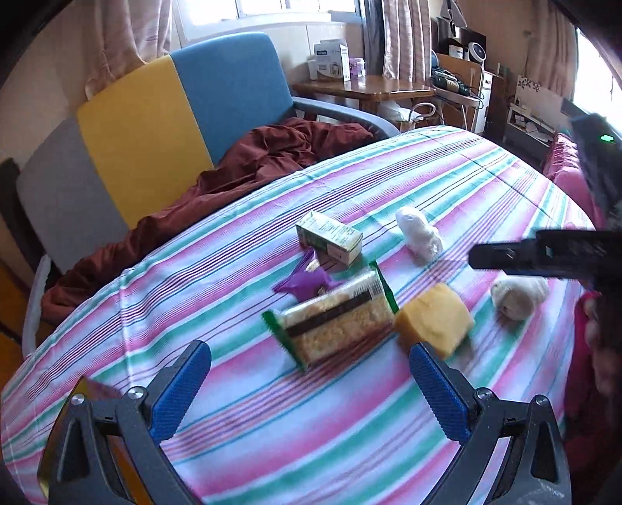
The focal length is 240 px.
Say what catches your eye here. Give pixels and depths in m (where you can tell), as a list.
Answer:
- cracker packet (336,320): 0.190 m
- window (295,7)

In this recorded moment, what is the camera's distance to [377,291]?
0.654ft

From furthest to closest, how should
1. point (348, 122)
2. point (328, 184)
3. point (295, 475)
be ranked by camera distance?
1. point (348, 122)
2. point (328, 184)
3. point (295, 475)

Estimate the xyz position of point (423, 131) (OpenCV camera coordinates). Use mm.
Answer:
(292, -360, 485)

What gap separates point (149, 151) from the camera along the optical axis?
0.57 meters

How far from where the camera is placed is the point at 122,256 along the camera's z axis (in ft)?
1.01

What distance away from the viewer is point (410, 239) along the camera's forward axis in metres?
0.25

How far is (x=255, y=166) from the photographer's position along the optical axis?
0.45 metres

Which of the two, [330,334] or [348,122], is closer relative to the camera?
[330,334]

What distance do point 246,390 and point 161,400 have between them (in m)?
0.14

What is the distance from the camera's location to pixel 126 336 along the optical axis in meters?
0.23

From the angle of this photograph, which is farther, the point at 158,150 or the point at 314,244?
the point at 158,150

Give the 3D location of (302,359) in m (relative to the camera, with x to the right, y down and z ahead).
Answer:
(-0.006, 0.073, 0.188)

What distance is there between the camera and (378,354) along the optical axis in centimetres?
19.6

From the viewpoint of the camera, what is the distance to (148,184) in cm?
63.2

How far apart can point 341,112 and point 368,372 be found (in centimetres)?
72.1

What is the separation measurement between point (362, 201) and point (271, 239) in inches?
5.48

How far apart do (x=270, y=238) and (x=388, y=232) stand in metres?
0.15
